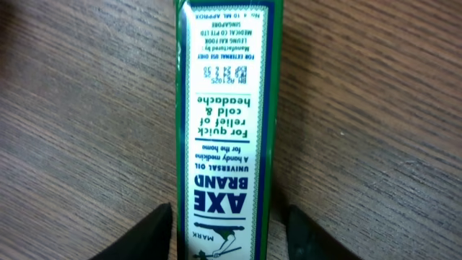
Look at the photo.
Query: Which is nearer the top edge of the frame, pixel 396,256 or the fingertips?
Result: the fingertips
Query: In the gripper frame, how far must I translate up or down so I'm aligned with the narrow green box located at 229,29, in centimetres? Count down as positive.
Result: -6.9
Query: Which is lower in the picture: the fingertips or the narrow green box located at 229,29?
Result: the fingertips
